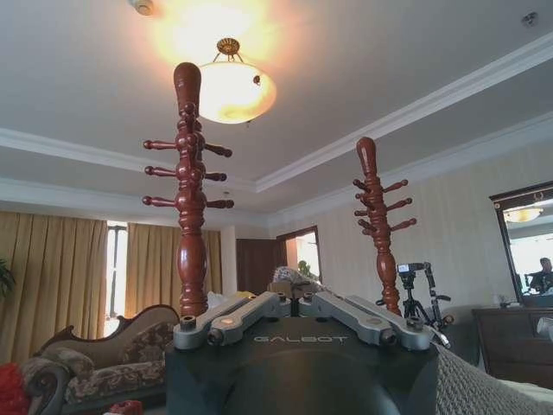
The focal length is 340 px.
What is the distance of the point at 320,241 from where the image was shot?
4.975 metres

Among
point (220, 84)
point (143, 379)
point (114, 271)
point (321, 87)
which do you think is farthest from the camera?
point (114, 271)

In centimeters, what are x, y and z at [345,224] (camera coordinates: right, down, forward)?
(99.5, 19.3, 464.8)

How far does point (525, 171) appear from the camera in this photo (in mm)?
3085

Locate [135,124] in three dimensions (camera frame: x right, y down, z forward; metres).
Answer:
(-1.197, -0.752, 2.945)

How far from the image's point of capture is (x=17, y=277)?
383.4 centimetres

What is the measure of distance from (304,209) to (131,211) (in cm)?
250.2

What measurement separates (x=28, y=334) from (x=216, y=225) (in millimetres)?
2740

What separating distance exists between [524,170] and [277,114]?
2.332 m

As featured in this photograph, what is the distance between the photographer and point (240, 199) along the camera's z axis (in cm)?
488.9

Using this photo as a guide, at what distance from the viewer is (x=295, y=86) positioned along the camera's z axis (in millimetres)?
2555

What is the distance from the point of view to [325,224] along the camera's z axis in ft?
16.199

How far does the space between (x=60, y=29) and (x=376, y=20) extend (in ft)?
5.991

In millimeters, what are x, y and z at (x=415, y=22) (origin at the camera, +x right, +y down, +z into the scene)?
(855, -1129, 2013)

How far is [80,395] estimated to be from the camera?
290.1 cm

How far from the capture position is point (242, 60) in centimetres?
224.6

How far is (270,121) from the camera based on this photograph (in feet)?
9.960

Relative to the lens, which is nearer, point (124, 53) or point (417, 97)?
point (124, 53)

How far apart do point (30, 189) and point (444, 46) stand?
425.8cm

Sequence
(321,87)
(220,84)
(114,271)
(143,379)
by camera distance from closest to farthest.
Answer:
(220,84) < (321,87) < (143,379) < (114,271)

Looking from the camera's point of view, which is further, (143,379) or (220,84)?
(143,379)

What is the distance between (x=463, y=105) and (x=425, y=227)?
1.482 meters

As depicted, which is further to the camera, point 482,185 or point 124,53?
point 482,185
